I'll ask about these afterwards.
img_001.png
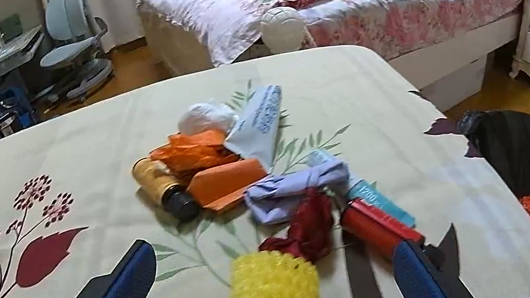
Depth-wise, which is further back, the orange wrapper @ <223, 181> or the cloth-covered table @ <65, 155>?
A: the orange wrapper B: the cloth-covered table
B: the cloth-covered table
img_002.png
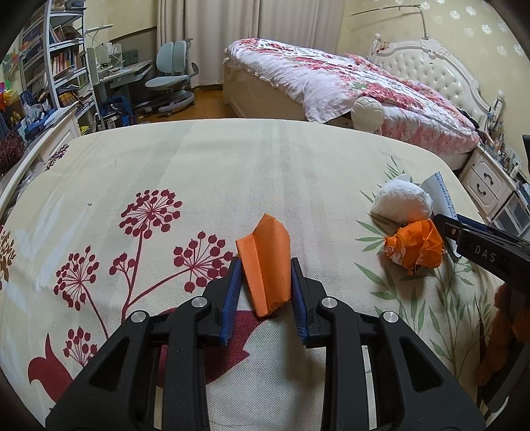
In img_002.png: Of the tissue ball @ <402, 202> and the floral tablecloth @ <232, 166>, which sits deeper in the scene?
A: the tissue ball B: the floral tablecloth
B: the floral tablecloth
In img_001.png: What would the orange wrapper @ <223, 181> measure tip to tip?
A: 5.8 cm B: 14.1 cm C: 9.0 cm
A: 5.8 cm
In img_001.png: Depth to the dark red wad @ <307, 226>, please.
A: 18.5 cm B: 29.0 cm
A: 18.5 cm
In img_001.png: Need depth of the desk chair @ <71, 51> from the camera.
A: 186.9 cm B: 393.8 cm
A: 186.9 cm
